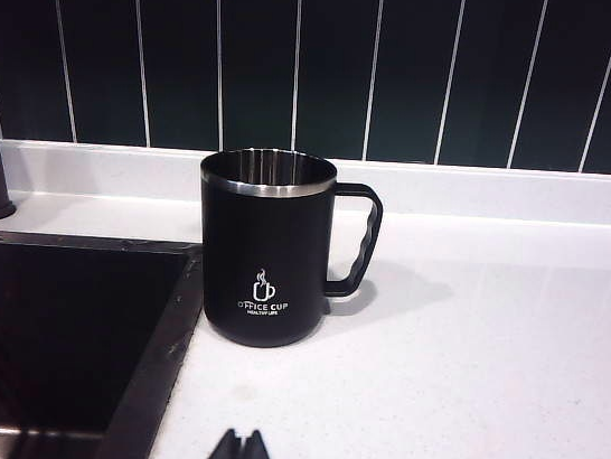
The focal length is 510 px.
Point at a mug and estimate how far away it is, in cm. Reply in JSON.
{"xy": [265, 250], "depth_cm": 29.1}
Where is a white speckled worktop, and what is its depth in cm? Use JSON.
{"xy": [469, 355], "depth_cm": 33.3}
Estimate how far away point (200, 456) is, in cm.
25.0
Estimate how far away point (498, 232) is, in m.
0.534
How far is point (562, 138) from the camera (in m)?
0.538
